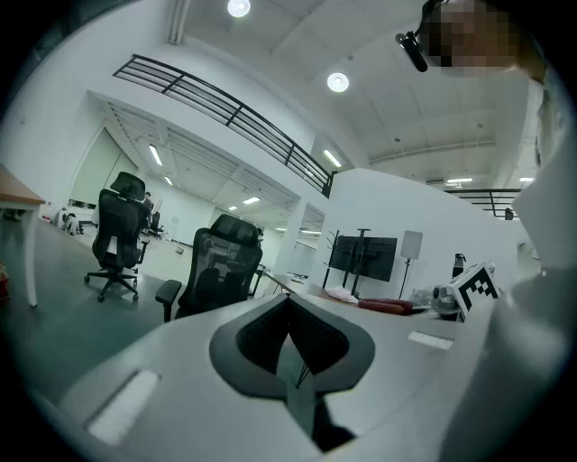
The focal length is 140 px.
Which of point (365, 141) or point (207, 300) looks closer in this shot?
point (207, 300)

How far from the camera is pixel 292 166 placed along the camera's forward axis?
10.089 feet

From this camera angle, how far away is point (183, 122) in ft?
4.904

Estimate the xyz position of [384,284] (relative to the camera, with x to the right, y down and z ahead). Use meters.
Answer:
(1.479, 0.852, 1.730)

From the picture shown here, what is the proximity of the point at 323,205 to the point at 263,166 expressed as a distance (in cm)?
182.0

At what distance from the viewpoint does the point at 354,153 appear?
4.522 meters

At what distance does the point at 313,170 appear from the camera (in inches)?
138.01

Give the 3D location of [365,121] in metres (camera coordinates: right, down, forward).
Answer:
(2.713, -3.742, 3.600)

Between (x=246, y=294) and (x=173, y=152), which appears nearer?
(x=246, y=294)

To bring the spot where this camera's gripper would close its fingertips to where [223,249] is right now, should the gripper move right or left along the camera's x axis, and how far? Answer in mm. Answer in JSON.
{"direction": "left", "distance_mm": 456}

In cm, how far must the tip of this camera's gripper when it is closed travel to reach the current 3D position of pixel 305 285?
134.6

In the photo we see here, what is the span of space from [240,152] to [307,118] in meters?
2.594

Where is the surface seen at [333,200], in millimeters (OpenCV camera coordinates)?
(1220, -754, 3483)

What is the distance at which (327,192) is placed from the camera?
148.28 inches

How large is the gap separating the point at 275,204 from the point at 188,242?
425.1 centimetres

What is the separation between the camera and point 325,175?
385.6 cm

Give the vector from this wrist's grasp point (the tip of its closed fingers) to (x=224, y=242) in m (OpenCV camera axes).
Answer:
(-0.454, 0.041, 0.792)

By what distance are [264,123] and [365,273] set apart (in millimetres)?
3555

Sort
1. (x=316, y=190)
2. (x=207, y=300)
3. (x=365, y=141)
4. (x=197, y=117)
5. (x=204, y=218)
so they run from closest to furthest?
(x=207, y=300) → (x=197, y=117) → (x=316, y=190) → (x=365, y=141) → (x=204, y=218)

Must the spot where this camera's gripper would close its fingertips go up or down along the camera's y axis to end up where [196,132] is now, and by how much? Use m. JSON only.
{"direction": "up", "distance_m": 1.596}

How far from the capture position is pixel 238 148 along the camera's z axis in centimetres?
209.6

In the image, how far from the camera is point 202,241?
32.31 inches

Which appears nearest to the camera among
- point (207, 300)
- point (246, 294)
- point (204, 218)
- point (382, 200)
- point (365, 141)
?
point (207, 300)

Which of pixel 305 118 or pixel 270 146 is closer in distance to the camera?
pixel 270 146

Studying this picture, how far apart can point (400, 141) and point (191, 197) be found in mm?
8766

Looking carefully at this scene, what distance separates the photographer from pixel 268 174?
2.487m

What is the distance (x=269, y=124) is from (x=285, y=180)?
1.343 meters
